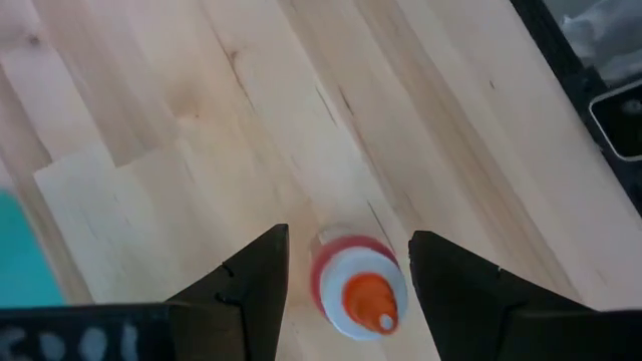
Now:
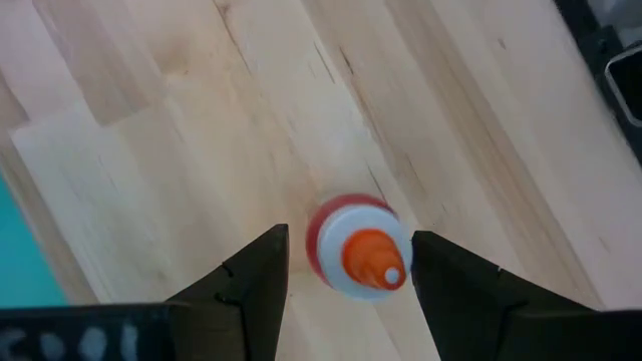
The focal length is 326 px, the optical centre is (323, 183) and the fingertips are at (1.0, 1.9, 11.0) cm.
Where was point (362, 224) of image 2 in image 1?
[362, 267]
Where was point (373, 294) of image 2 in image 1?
[369, 336]
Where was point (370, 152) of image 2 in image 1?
[369, 188]
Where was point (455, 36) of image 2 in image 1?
[448, 76]
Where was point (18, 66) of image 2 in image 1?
[44, 112]
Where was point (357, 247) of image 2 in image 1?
[357, 289]
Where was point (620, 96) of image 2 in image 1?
[604, 133]
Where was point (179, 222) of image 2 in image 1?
[188, 255]
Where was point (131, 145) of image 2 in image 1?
[145, 184]
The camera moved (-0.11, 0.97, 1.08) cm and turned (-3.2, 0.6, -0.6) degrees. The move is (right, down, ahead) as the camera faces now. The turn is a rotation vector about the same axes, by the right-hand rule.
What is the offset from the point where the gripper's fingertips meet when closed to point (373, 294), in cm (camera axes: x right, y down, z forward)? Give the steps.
Same point in image 1: (369, 336)
Lens distortion: small
With the camera's turn undone = (369, 336) rotated by (3.2, -0.6, 0.6) degrees = (363, 315)
Parallax in y = 315 − 294 = 21 px
Pixels from centre = 315 − 183 = 132 px
Depth = (focal length × move down − pixels from centre × move ahead) ÷ parallax = (326 × 0.97 − 132 × 1.08) ÷ 21 = (316.22 − 142.56) ÷ 21 = 173.66 ÷ 21 = 8.3 cm
Right of the camera = (x − centre x) × depth ÷ focal length = (373 − 323) × 8.3 ÷ 326 = 1.3 cm
Down from the camera = (y − centre y) × depth ÷ focal length = (294 − 183) × 8.3 ÷ 326 = 2.8 cm
Offset = (right, down, depth) − fingertips = (1.3, 2.8, 8.3) − (1.0, 1.9, 11.0) = (0.3, 0.9, -2.7) cm
Between the fingers? maybe
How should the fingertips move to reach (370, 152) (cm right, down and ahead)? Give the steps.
Same point in image 1: (369, 188)
Lens distortion: small
With the camera's turn undone = (369, 188) rotated by (3.2, -0.6, 0.6) degrees = (366, 170)
Parallax in y = 170 − 152 = 18 px
Pixels from centre = 170 − 183 = -13 px
Depth = (focal length × move down − pixels from centre × move ahead) ÷ parallax = (326 × 0.97 − (-13) × 1.08) ÷ 18 = (316.22 − (-14.04)) ÷ 18 = 330.26 ÷ 18 = 18.3 cm
Right of the camera = (x − centre x) × depth ÷ focal length = (370 − 323) × 18.3 ÷ 326 = 2.6 cm
Down from the camera = (y − centre y) × depth ÷ focal length = (152 − 183) × 18.3 ÷ 326 = -1.7 cm
Offset = (right, down, depth) − fingertips = (2.6, -1.7, 18.3) − (1.0, 1.9, 11.0) = (1.6, -3.6, 7.3) cm
Between the fingers? no
